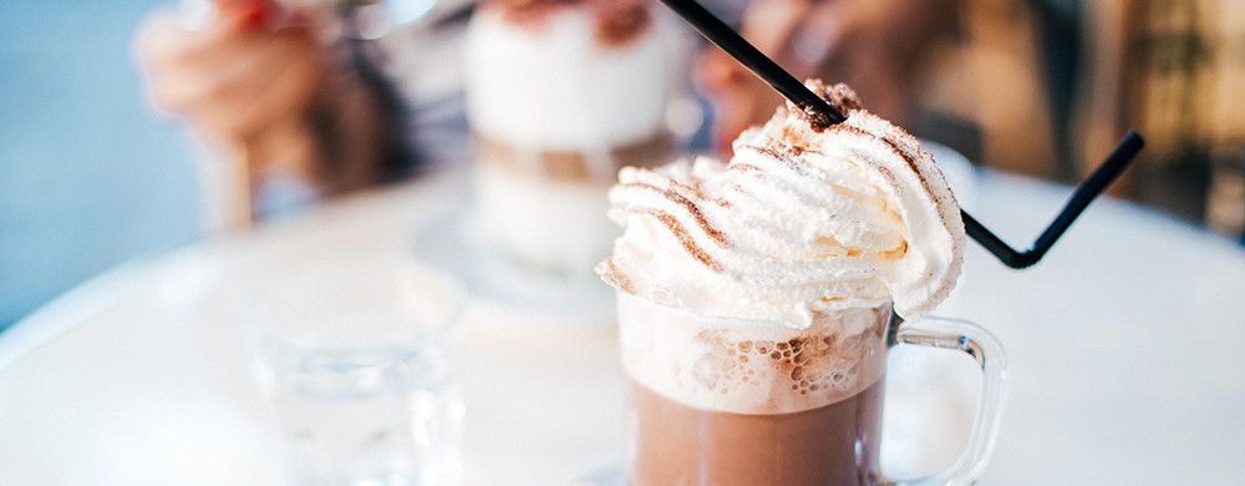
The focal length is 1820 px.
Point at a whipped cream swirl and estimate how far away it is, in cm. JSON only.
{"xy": [792, 223], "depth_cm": 51.2}
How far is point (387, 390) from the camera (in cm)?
63.9
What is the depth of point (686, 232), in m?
0.52
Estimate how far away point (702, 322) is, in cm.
51.7
